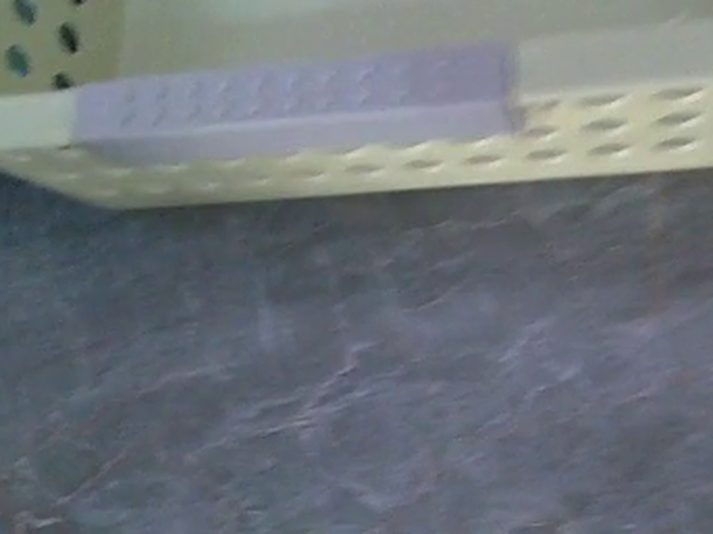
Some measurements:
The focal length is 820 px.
For this image, determine the depth of the point at <391, 329>. In millimeters, please. Answer in a sentence.
I'd estimate 213 mm.
the point at <612, 429> further from lens than the point at <134, 109>
(yes/no)
Yes
is the point at <362, 497> more distant from the lens than the point at <666, 77>
(yes/no)
Yes
Tell me: the point at <277, 429> or the point at <705, 210>, which is nearer the camera? Answer in a sentence.
The point at <705, 210> is closest.
Estimate, in the real 3D scene, the distance from the point at <666, 77> to the point at <391, 329>. In millimeters, please. Tell me briefly.
Approximately 112 mm.
How far is the point at <277, 429> from the point at <362, 497>? In millimeters, please. Tell me briefly.
approx 30 mm
